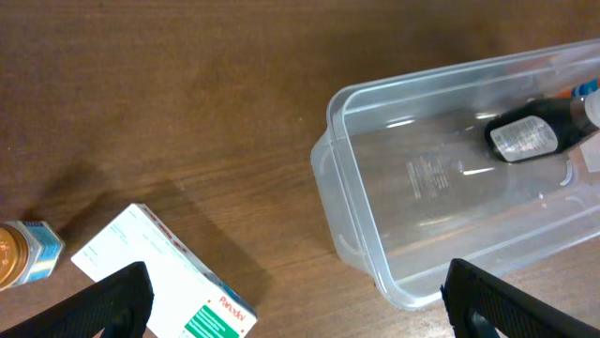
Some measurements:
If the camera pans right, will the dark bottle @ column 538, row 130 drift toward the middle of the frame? yes
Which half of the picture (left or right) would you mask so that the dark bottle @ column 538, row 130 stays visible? left
